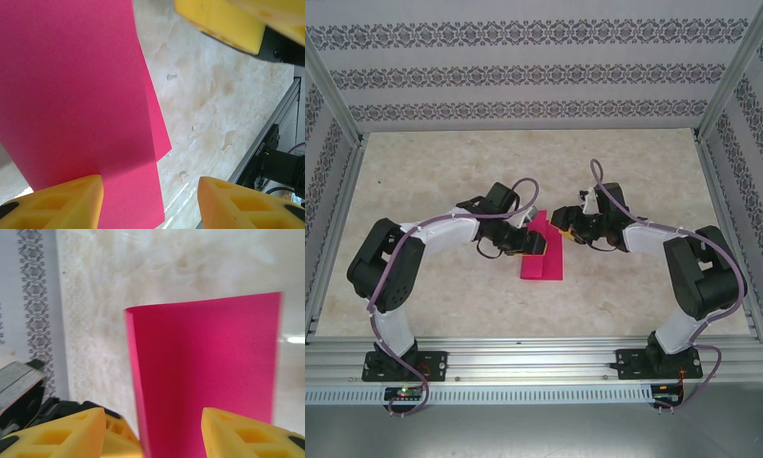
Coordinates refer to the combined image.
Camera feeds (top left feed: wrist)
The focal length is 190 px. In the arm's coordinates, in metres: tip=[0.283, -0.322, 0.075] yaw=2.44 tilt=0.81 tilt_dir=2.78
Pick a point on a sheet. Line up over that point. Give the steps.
Sheet: at (72, 95)
Where the gripper would land: (92, 150)
Gap right in the image ≈ -0.032 m
Gap up in the image ≈ 0.046 m
Image right, in the arm's axes = (cos(yaw), sin(yaw)) = (cos(2.44), sin(2.44)) = (-0.764, 0.645)
Image up, in the arm's axes = (-sin(yaw), cos(yaw)) = (-0.645, -0.764)
Move = gap right * image right + gap up * image up = -0.032 * (-0.764, 0.645) + 0.046 * (-0.645, -0.764) = (-0.005, -0.056) m
New position = tip + move = (0.283, -0.322) + (-0.005, -0.056) = (0.278, -0.378) m
Length of the move = sqrt((-0.005)^2 + (-0.056)^2) = 0.056 m
Lined up before the move (within 0.02 m)? 0.056 >= 0.02, so no
